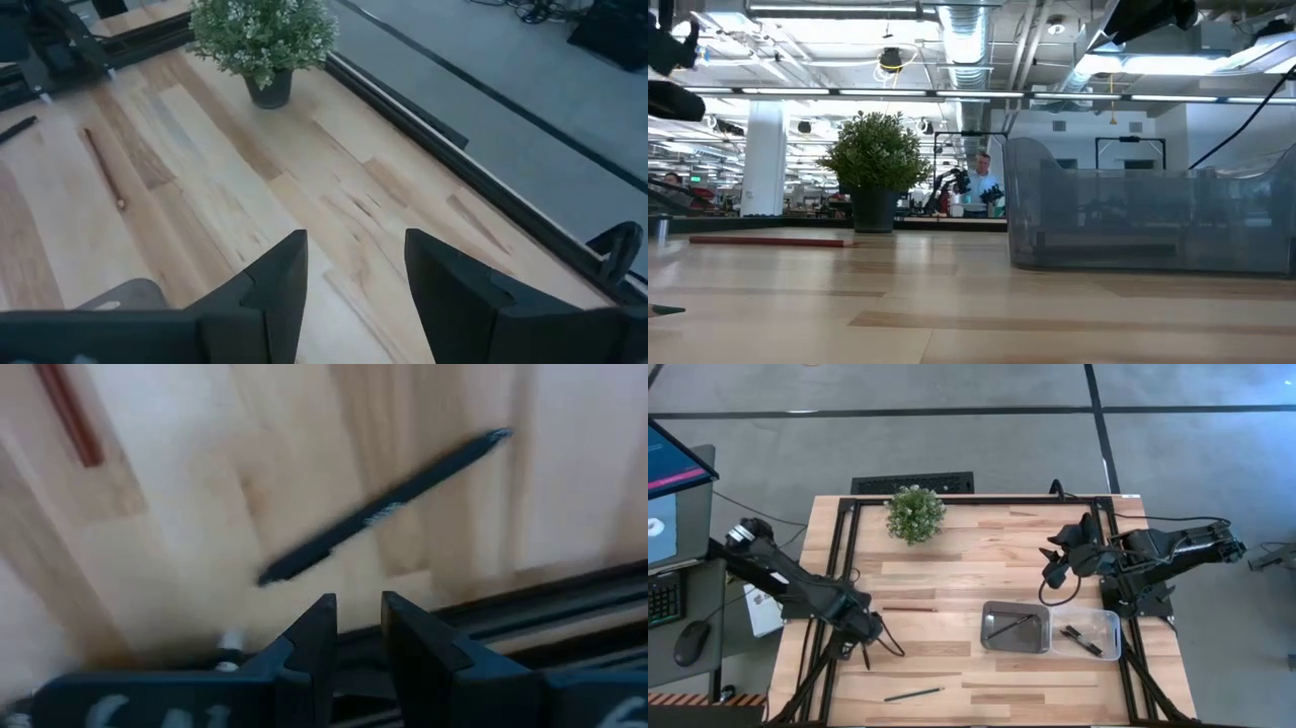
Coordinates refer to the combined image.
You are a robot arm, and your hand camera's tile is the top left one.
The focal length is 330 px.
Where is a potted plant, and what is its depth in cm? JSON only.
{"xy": [262, 37], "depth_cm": 39.3}
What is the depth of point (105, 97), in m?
0.55
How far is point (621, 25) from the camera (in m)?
1.99
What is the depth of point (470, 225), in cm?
43.0
